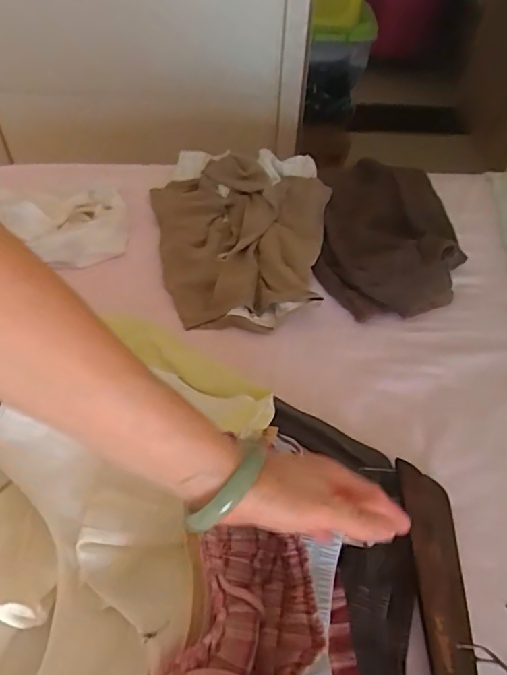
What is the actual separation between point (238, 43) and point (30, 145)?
0.604 meters

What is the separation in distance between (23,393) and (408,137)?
6.299 ft

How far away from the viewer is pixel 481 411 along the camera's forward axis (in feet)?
1.978

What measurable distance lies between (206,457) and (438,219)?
652 millimetres

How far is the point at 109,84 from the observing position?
4.248 ft

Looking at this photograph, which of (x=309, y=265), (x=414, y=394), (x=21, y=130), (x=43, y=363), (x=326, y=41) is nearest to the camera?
(x=43, y=363)

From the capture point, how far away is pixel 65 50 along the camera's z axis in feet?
4.132

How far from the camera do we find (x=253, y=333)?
0.668 meters

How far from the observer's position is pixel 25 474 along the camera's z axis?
43.7 centimetres

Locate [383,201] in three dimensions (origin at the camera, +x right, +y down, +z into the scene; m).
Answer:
(0.196, -0.205, 0.789)

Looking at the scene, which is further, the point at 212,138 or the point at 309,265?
the point at 212,138

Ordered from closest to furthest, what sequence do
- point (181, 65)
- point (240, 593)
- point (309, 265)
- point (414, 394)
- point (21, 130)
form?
point (240, 593), point (414, 394), point (309, 265), point (181, 65), point (21, 130)

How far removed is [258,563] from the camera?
1.430ft

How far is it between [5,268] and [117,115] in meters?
1.235

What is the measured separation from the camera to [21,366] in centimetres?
26.5

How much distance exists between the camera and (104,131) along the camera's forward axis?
1.360m

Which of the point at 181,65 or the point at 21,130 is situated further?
the point at 21,130

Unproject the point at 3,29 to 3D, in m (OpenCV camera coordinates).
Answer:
(-0.611, -0.754, 1.284)

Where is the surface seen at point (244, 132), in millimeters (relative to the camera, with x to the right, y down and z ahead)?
(-23, -517, 1323)

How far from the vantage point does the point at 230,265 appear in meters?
0.720

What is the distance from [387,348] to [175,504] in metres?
0.346

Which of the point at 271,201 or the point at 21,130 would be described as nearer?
the point at 271,201

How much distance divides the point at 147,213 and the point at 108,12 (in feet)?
2.215
